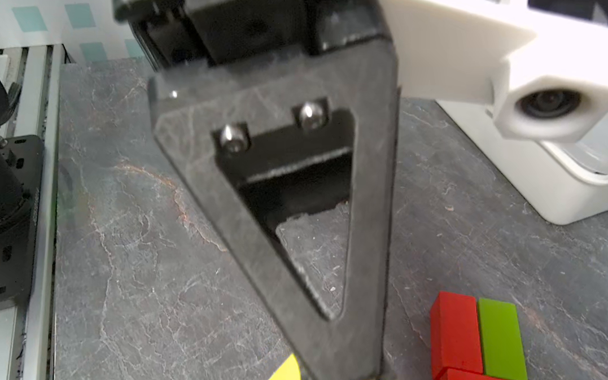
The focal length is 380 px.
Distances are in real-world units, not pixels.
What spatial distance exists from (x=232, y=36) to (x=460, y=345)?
0.25 metres

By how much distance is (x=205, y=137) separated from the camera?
0.10 m

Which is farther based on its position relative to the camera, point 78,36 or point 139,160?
point 78,36

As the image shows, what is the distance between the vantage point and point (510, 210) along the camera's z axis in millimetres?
402

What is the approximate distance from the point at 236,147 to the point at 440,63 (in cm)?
7.7

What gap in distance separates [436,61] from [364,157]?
5.6 cm

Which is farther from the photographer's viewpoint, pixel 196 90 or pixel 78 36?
pixel 78 36

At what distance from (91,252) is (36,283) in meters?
0.04

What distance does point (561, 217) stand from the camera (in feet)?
1.24

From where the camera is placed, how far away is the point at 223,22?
9.9cm

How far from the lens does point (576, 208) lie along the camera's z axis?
367 mm

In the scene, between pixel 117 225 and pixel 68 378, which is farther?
pixel 117 225

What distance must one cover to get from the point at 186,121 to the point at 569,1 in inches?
4.74

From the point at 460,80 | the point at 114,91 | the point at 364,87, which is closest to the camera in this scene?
the point at 364,87

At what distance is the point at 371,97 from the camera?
0.327ft

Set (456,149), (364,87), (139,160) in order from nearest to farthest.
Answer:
(364,87)
(139,160)
(456,149)

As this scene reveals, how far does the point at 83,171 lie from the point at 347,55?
15.54 inches

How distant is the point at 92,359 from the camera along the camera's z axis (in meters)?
0.28

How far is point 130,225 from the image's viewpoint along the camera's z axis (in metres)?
0.37

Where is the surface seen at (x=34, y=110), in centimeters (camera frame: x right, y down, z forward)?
(-31.7, -8.4, 48.8)

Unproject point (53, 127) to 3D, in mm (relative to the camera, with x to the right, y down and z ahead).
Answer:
(-285, -64, 468)

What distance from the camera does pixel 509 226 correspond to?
0.39 m

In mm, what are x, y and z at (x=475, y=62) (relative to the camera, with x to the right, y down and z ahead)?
(58, -40, 129)
